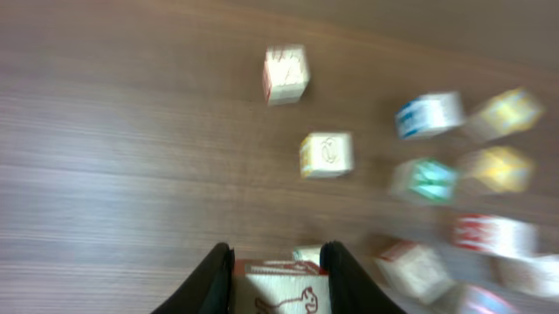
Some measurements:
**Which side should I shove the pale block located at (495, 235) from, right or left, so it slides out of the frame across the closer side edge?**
Left

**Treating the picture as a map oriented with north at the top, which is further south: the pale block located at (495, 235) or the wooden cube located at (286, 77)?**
The pale block

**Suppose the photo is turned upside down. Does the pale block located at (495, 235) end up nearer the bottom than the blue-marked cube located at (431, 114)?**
No

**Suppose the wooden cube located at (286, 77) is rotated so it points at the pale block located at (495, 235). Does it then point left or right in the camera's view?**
Right

